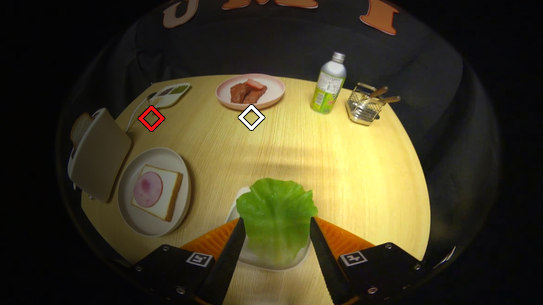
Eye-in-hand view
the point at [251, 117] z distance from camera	35.4cm.
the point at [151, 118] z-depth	36.8cm.
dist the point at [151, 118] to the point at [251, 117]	34.0cm.
